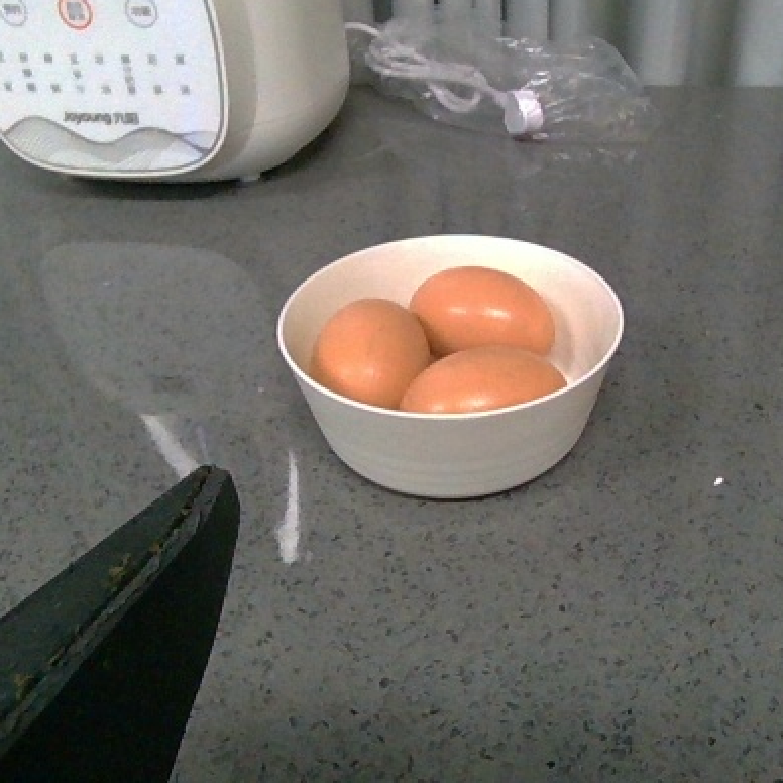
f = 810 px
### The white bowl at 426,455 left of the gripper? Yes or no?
yes

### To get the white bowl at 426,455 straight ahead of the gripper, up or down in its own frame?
down

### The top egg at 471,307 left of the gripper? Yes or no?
yes

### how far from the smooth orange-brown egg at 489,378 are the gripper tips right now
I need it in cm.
15.0 centimeters

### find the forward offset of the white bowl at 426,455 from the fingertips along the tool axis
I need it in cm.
11.2 centimeters

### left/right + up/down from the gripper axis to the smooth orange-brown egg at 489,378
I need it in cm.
0.7 centimeters to the left and 7.4 centimeters down

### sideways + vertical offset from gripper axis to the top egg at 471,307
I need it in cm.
1.3 centimeters to the left and 7.9 centimeters down

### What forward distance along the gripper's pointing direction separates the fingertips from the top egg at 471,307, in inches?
7.2 inches

